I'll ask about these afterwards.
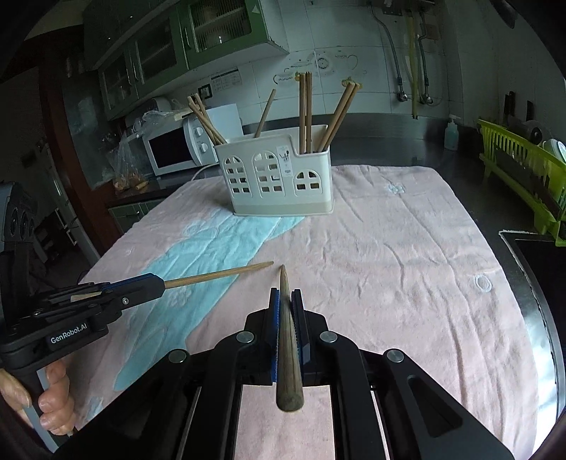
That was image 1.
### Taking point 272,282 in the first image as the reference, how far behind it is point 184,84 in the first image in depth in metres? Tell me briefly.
Approximately 0.654 m.

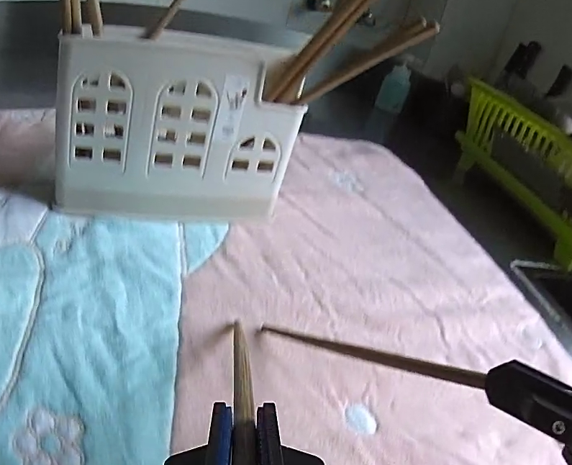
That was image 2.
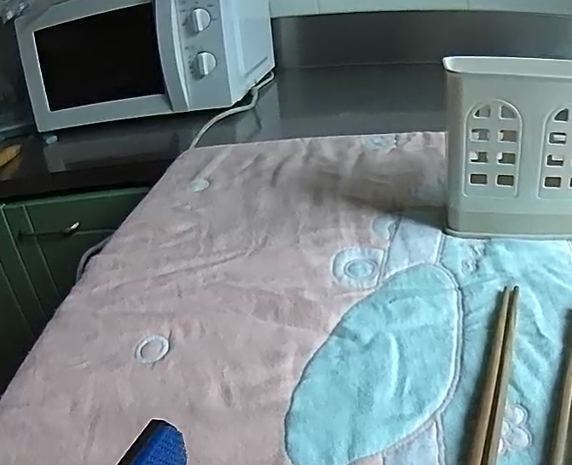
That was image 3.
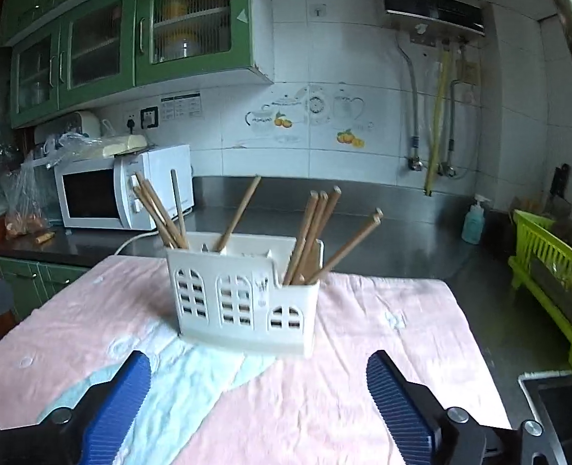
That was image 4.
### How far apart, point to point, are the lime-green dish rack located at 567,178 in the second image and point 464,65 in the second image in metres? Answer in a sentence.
I'd say 0.623 m.

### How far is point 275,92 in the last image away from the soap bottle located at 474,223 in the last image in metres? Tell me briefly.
About 0.833 m, straight-line.

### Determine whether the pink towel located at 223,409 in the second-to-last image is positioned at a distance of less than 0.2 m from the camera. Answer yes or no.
no

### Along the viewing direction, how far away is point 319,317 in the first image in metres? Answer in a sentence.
It's 0.098 m away.

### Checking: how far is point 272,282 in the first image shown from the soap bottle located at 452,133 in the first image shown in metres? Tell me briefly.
Roughly 0.981 m.

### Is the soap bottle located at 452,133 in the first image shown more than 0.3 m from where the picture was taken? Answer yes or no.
yes

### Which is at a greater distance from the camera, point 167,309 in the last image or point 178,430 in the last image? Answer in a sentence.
Point 167,309 in the last image, it's more distant.

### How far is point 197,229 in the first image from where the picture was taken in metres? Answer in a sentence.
Its depth is about 0.414 m.

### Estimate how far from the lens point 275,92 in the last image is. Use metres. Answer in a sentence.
Its depth is about 1.039 m.

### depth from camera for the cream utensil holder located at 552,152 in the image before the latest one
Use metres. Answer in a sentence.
The depth is 0.379 m.

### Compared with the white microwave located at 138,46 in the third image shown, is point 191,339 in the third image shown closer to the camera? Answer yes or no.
yes

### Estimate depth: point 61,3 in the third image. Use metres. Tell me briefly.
0.848 m or so.

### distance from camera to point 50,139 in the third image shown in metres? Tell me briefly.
About 0.987 m from the camera.

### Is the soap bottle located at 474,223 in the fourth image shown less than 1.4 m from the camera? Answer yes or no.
yes

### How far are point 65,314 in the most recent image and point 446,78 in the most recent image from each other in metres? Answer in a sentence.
My estimate is 1.254 m.

